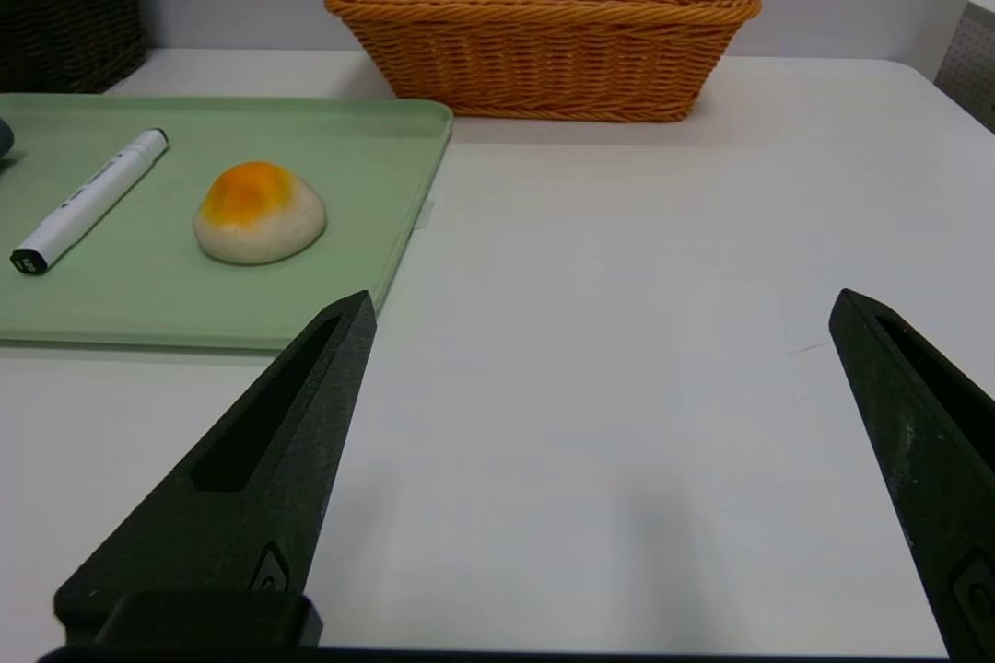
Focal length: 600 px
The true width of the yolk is 4.1 centimeters.
